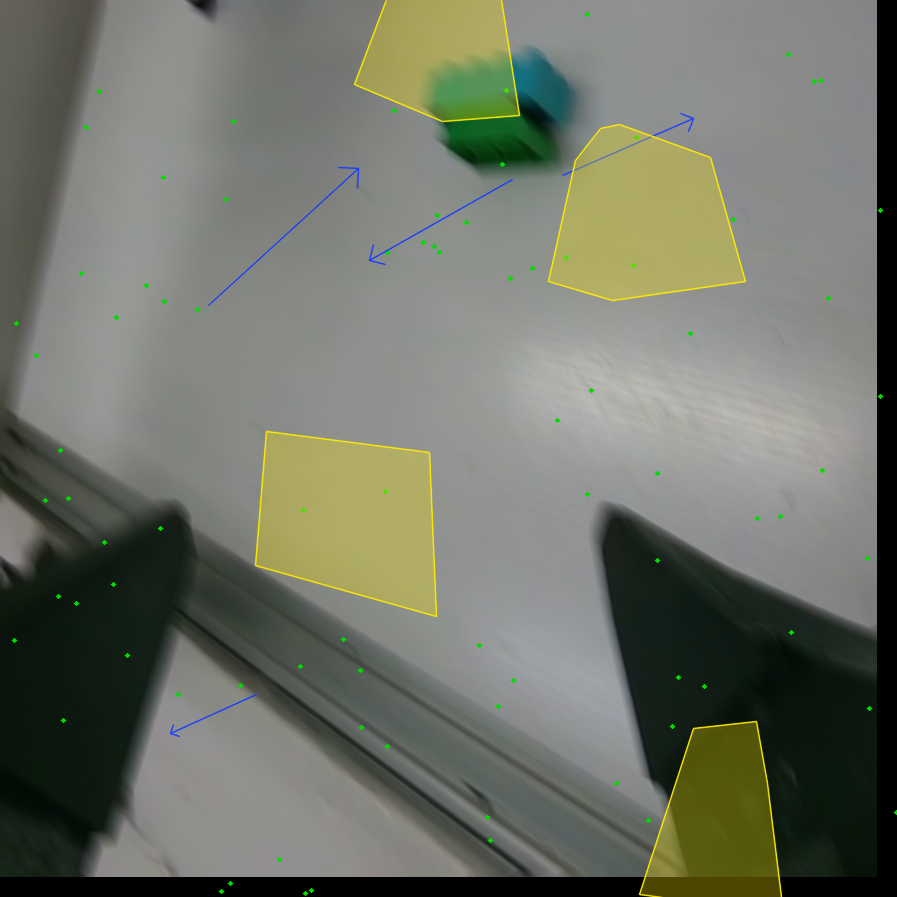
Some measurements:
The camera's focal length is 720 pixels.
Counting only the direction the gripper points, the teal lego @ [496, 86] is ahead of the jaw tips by 252 mm.
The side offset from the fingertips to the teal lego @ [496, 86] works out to 39 mm to the right.
